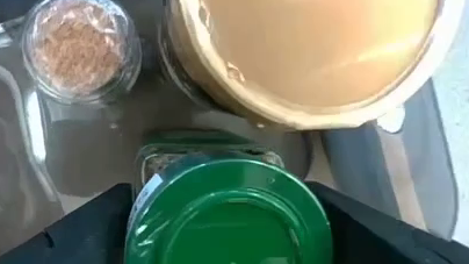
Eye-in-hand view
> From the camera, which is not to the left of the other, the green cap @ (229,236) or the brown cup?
the brown cup
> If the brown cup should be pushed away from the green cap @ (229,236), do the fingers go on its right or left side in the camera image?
left
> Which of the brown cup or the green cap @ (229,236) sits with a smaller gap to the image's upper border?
the brown cup
